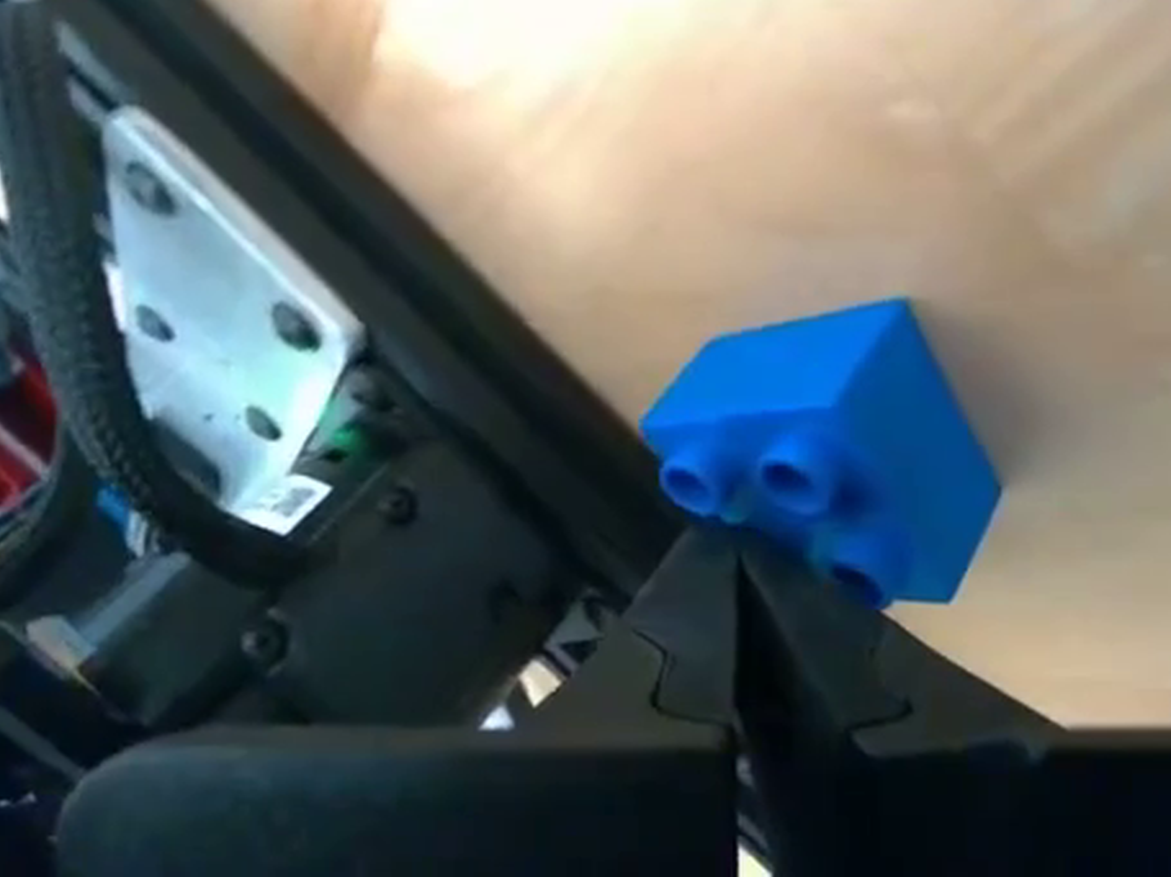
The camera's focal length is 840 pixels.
The small blue brick @ (829,453) measures 3.9 centimeters across.
The distance from the camera to the small blue brick @ (829,453) comes out to 8.2 centimeters.
